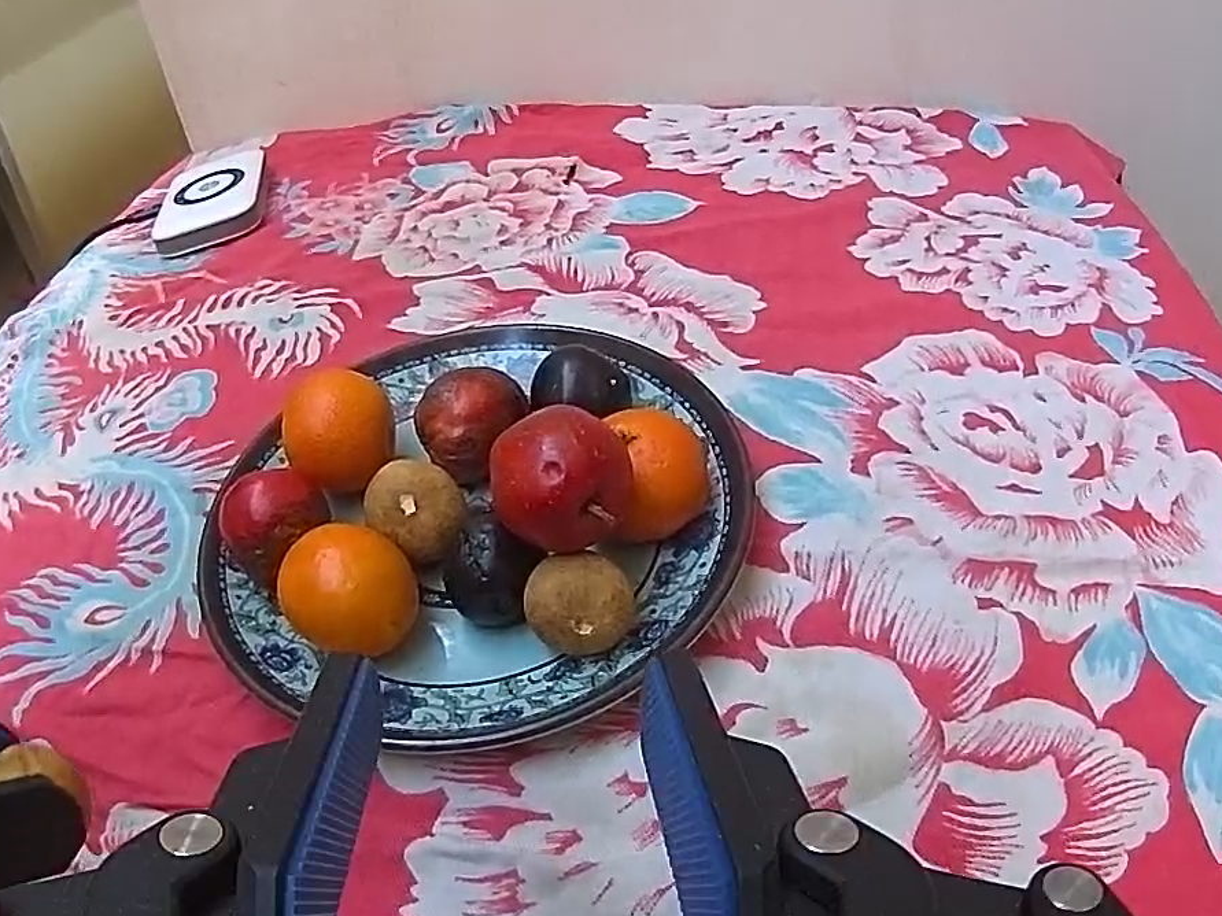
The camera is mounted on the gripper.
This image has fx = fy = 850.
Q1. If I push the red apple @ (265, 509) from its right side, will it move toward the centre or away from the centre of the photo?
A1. away from the centre

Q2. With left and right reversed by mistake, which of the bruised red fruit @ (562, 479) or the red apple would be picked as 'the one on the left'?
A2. the bruised red fruit

